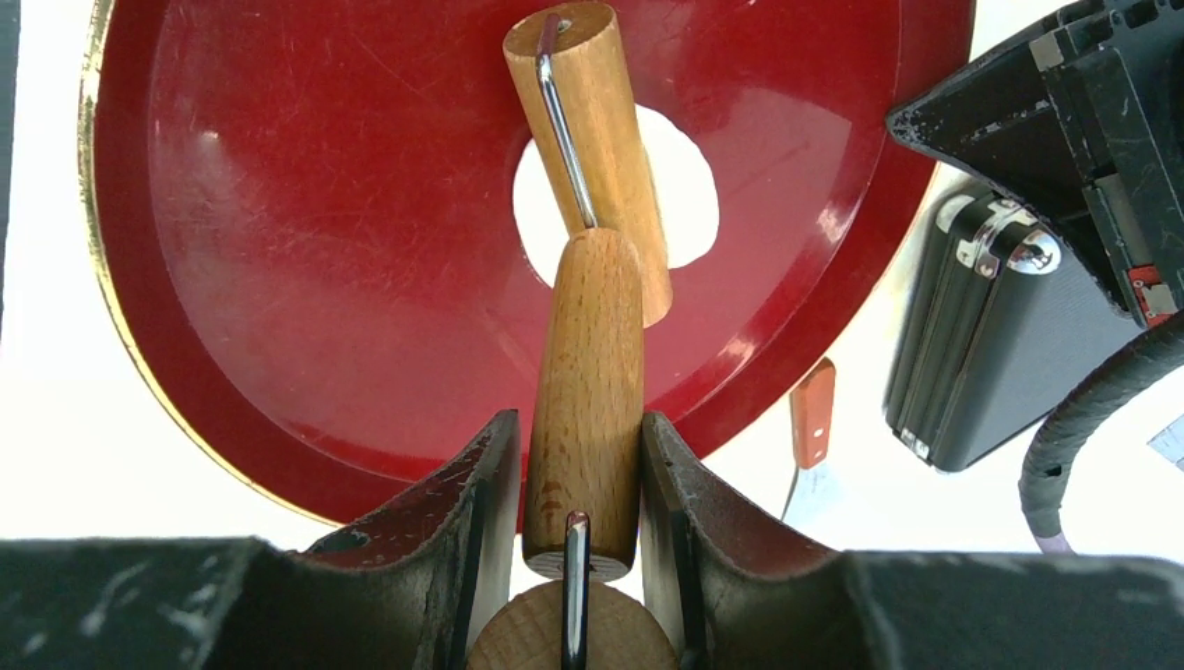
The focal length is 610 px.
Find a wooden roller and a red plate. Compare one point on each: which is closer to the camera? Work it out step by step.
Wooden roller: at (585, 447), depth ~ 12.5 cm
Red plate: at (331, 299), depth ~ 20.1 cm
Compare the depths: 12.5 < 20.1
Answer: wooden roller
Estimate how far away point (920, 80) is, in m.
0.25
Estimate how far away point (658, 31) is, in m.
0.20
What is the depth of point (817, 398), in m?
0.36
